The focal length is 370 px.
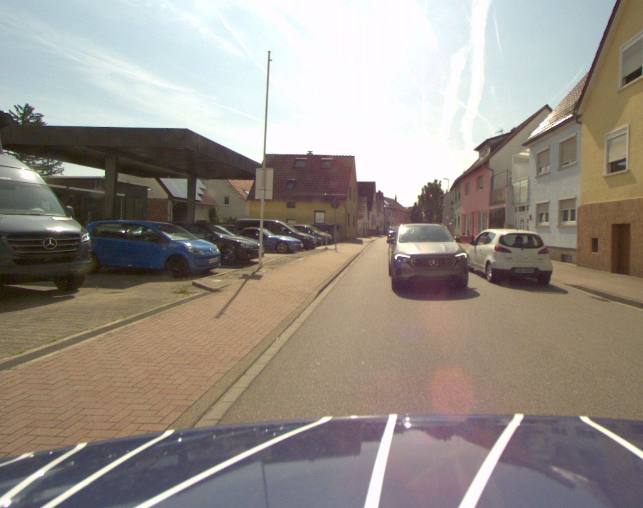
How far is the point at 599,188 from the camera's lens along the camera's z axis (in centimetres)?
1137

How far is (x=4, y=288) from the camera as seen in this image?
720 cm

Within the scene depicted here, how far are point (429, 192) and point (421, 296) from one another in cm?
4491

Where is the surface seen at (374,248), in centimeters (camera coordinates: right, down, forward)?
(417, -38, 2746)

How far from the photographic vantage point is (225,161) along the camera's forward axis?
15515mm

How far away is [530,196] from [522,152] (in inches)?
260

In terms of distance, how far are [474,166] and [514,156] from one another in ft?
33.3

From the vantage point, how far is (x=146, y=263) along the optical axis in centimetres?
1028

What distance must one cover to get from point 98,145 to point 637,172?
1652 cm

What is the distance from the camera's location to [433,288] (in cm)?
942

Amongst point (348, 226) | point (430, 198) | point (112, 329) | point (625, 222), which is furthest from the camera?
point (430, 198)

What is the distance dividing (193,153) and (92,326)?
7.98 metres

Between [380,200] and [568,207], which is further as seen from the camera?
[380,200]

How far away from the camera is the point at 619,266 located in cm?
1065

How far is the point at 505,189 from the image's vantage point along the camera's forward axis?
69.6 feet

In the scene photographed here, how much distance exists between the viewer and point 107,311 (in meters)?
7.81

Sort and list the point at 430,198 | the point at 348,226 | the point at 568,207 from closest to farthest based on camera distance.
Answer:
the point at 568,207
the point at 348,226
the point at 430,198

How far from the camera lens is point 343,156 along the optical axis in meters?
39.5

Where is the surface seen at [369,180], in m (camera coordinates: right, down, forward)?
(9.00, -12.96, 64.68)

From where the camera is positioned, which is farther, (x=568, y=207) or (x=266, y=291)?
(x=568, y=207)

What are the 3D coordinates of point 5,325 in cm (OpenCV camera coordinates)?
(-467, 106, 689)

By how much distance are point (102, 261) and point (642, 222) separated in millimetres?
14716

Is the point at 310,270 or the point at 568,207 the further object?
the point at 568,207
